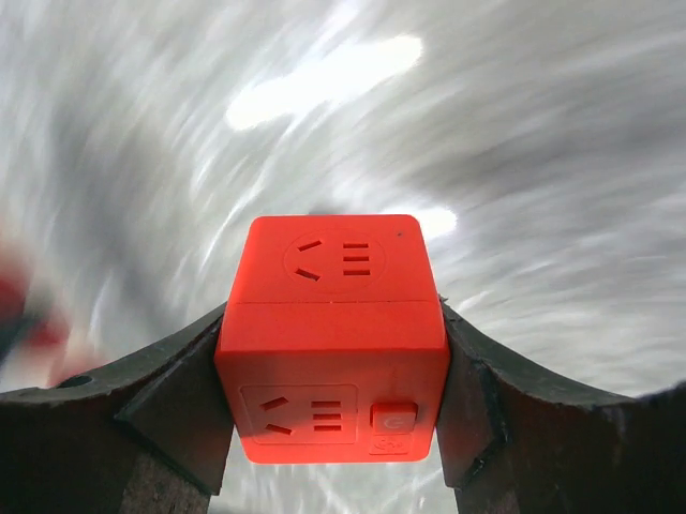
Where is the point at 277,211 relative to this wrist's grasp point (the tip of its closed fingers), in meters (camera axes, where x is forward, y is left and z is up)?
(0.125, 0.043, 0.047)

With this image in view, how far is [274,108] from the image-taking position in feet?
0.798

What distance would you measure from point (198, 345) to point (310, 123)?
169 mm

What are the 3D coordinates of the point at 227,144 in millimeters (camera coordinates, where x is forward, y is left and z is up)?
(266, 78, 70)

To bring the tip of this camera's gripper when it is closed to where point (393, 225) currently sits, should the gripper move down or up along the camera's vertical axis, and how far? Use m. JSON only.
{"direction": "up", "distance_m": 0.028}

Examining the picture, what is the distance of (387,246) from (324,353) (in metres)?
0.041

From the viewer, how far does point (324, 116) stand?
0.768 ft

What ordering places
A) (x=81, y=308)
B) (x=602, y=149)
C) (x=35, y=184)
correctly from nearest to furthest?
(x=602, y=149) → (x=35, y=184) → (x=81, y=308)

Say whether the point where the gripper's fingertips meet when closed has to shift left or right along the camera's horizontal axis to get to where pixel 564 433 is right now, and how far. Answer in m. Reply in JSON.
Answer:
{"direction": "right", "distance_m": 0.030}

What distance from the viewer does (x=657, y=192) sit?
7.49 inches

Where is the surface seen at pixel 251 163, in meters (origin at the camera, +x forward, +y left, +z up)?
(0.265, 0.063, 0.058)

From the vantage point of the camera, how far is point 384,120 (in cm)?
22.2

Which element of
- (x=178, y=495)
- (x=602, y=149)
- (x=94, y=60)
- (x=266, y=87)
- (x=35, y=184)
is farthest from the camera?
(x=35, y=184)

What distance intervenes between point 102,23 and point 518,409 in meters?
0.318

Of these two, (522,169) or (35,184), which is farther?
(35,184)

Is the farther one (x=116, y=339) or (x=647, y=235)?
(x=116, y=339)

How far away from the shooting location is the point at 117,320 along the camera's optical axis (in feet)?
1.309

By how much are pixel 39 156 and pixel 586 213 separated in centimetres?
39.7

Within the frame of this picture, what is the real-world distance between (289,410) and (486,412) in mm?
55

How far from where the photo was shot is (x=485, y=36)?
189 millimetres

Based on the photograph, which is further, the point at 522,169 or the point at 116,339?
the point at 116,339

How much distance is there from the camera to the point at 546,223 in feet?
0.703

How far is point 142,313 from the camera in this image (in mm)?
378

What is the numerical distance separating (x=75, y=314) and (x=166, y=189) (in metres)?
0.218

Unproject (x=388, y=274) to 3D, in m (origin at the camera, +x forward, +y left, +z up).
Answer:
(0.117, -0.010, -0.005)

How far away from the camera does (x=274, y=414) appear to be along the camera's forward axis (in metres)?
0.113

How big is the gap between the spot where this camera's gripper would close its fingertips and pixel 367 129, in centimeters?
11.8
